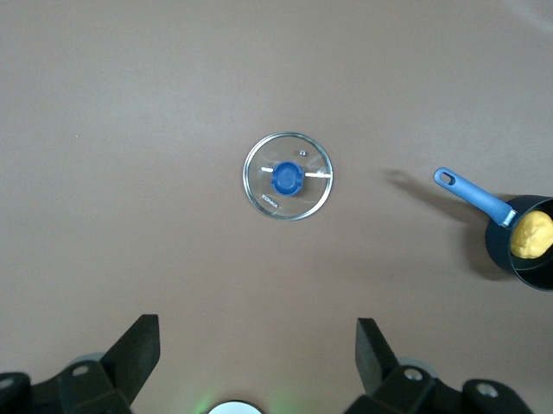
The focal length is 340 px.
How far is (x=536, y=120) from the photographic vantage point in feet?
2.058

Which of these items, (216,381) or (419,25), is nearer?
(419,25)

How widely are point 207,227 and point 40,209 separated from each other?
348mm

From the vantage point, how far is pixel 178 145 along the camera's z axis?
65.3 centimetres

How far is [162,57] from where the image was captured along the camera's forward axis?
630 millimetres

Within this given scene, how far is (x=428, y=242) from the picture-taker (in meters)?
0.667

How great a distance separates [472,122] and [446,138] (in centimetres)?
5.6

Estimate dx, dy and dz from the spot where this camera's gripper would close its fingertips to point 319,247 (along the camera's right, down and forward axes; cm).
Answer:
(9.1, 1.3, 51.1)

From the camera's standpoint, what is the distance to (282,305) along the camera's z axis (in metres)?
0.694

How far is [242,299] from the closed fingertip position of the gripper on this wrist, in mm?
548

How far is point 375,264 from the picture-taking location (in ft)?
2.218

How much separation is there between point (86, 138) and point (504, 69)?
0.807 meters

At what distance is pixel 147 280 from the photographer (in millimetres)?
695

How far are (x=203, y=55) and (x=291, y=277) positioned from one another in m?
0.464

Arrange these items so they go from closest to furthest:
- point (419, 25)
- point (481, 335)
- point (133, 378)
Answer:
point (133, 378), point (419, 25), point (481, 335)

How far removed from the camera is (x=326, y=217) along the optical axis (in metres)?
0.666

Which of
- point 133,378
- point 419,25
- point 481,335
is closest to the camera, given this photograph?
point 133,378

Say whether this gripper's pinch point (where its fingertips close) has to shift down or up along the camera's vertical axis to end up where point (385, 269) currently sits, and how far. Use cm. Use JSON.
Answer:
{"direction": "down", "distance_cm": 5.7}

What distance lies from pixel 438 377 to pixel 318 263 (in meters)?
0.358

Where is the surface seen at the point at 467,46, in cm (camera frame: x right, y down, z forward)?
(34.8, -30.4, 61.2)

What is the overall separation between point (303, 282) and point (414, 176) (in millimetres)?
304

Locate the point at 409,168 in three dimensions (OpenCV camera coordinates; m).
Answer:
(0.252, -0.082, 0.647)

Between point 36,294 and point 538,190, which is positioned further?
point 36,294

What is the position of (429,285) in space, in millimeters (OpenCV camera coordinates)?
(305, 154, 679)

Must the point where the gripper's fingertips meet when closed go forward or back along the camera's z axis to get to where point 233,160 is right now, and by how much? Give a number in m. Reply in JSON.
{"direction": "forward", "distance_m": 0.490}

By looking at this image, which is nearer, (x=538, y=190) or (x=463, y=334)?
(x=538, y=190)

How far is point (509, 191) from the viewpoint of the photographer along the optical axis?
2.124 ft
